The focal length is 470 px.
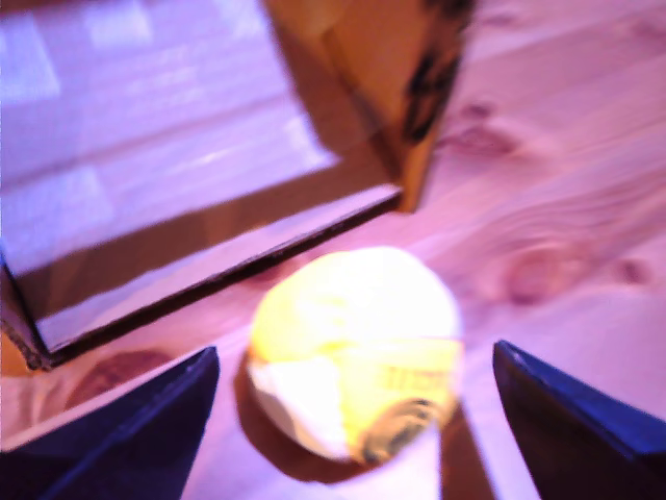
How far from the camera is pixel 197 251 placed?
15.6cm

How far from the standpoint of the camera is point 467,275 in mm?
179

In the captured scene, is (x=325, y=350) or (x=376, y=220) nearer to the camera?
(x=325, y=350)

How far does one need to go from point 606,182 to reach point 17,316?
235 millimetres

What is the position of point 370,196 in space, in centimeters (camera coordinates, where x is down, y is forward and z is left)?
(-2.3, 18.4, -1.4)

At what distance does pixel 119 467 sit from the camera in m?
0.083

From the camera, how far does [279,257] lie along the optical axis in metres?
0.176

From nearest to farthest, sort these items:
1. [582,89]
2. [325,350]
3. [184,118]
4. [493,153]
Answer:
[325,350]
[184,118]
[493,153]
[582,89]

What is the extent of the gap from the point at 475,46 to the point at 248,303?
0.222 metres

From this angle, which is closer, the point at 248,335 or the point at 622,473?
the point at 622,473

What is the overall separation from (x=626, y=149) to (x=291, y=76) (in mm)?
171

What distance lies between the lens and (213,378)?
125 millimetres

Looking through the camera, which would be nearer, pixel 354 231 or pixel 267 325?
pixel 267 325

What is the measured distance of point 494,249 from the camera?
0.188 metres

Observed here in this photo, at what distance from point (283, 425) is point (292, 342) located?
2.2 centimetres

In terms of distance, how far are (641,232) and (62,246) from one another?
21.9cm

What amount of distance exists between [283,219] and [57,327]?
3.05 inches

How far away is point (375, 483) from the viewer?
13.1 cm

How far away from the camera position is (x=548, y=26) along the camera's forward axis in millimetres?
311

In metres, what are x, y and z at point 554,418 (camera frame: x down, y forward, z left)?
(0.033, 0.096, -0.044)

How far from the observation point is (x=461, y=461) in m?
0.136

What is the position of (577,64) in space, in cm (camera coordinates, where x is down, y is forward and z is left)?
(-11.4, 28.3, -14.5)

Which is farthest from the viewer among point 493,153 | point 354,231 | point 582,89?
point 582,89
